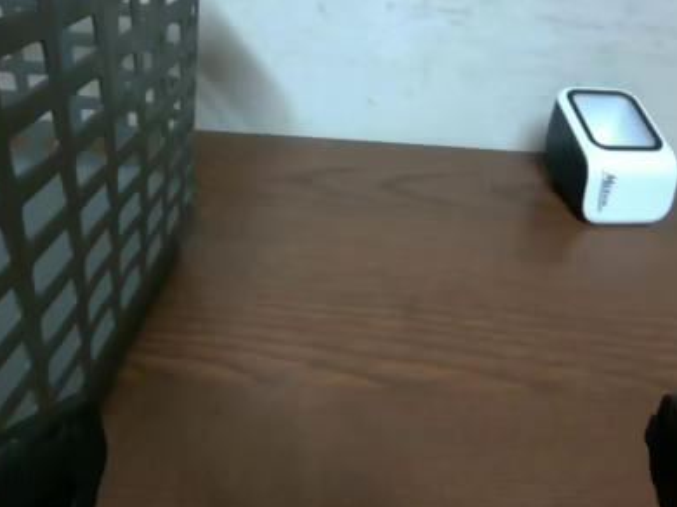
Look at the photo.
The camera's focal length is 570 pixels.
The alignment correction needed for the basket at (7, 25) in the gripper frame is 100 mm left and 55 mm up.
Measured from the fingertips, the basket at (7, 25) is 147 mm away.
